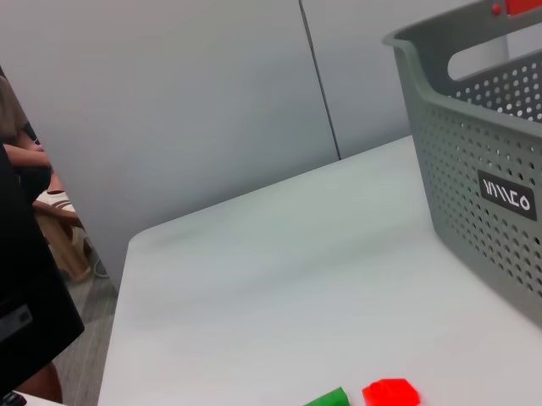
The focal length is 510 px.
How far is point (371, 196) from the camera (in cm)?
61.3
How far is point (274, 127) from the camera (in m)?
0.761
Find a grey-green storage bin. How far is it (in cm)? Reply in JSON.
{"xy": [477, 124], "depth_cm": 32.7}
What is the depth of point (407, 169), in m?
0.650
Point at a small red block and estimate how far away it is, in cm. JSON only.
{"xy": [386, 392], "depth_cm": 33.4}
